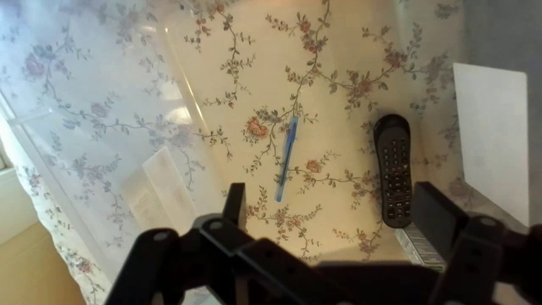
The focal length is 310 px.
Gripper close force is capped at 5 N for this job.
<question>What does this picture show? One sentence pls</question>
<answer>A gripper hangs over a floral-patterned surface with a blue pen, a black remote control and some flat pale pieces on it.</answer>
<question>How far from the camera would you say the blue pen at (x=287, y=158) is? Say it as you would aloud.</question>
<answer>Five hundred three millimetres</answer>
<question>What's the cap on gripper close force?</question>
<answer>It's capped at 5 N.</answer>
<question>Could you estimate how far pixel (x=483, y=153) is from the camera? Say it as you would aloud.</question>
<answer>Four hundred twenty-three millimetres</answer>
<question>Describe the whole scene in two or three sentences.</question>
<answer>The camera looks down at a cream surface with a floral vine print, with dark gripper parts along the bottom edge. A blue pen lies near the middle and a black remote control is to its right. A plain white sheet-like item is at the far right, and there's glare on the left side of the surface.</answer>
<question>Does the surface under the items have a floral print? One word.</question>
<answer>Yes</answer>
